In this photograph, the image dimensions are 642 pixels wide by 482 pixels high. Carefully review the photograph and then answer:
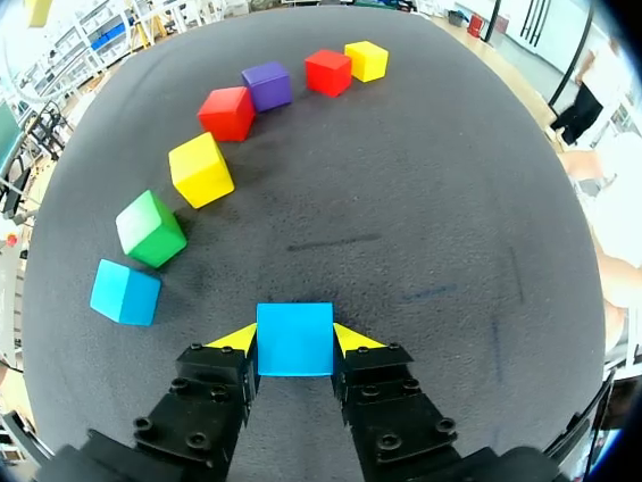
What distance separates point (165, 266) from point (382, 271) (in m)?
0.128

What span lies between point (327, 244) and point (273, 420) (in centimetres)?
10.0

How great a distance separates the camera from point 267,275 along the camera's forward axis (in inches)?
4.89

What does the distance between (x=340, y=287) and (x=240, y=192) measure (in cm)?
8.3

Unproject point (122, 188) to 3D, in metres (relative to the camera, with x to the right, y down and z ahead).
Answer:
(-0.165, -0.045, 0.146)

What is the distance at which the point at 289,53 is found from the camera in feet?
0.690

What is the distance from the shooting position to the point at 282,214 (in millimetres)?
137

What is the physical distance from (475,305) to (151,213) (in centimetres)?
19.0

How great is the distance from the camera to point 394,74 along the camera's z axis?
0.195 meters

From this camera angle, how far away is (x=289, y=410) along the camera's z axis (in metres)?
0.098

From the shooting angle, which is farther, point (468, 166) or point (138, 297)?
point (468, 166)

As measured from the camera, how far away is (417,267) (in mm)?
126

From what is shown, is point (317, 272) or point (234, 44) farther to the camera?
point (234, 44)

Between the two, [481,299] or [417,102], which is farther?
[417,102]

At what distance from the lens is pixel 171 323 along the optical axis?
112 millimetres

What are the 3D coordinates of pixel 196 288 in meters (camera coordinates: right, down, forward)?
(-0.070, 0.027, 0.120)

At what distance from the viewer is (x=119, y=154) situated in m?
0.161
